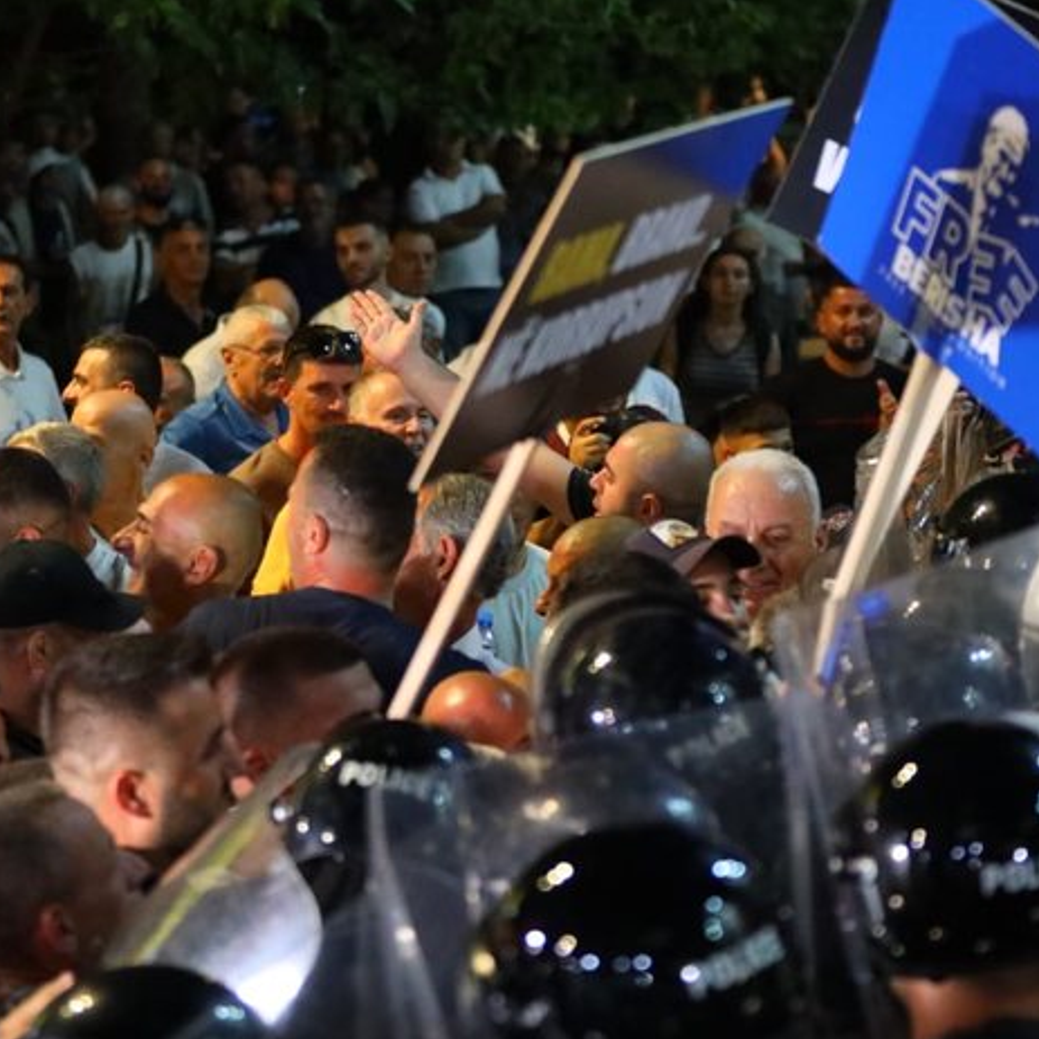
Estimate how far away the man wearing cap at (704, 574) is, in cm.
859.8
